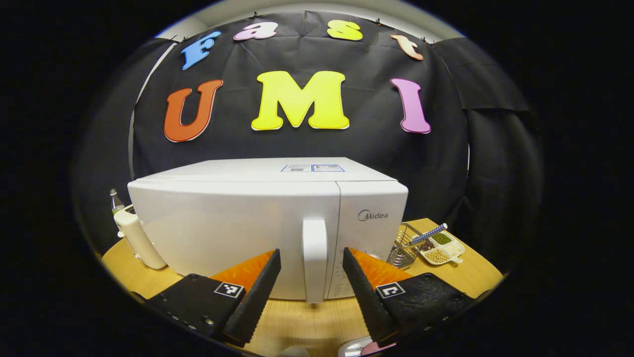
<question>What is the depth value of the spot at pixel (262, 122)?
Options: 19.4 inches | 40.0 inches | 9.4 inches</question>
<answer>19.4 inches</answer>
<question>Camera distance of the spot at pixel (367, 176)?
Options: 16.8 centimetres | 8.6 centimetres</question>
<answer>16.8 centimetres</answer>
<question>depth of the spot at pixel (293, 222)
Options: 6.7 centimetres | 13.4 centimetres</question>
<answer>13.4 centimetres</answer>
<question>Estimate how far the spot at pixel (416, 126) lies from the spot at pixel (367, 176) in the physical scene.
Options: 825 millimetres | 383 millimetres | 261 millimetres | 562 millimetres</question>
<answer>562 millimetres</answer>
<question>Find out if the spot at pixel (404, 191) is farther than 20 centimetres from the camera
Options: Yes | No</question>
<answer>No</answer>
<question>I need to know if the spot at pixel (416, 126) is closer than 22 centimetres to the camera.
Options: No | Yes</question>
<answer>No</answer>
